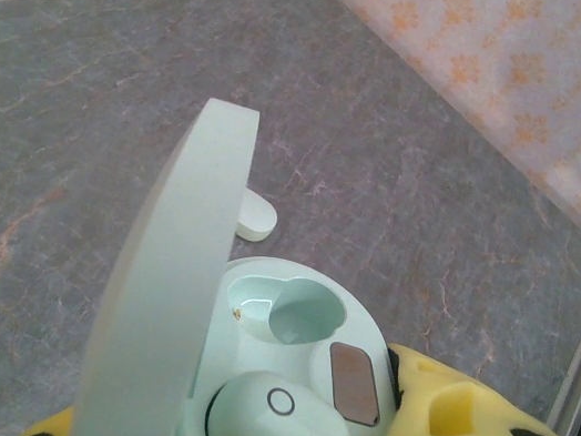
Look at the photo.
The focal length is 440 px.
Report the point-to-point distance between the spot at pixel x=83, y=17 and the seated earbud at x=281, y=433. Answer in m. Answer: 0.564 metres
which is nearer, the spot at pixel x=454, y=163 or the seated earbud at x=281, y=433 Answer: the seated earbud at x=281, y=433
Need to know if the spot at pixel x=21, y=333 is further from the camera than the spot at pixel x=459, y=221. True or false? Answer: false
Quick check: how far is the spot at pixel x=233, y=4 from the spot at pixel x=454, y=163, in m? Answer: 0.394 metres
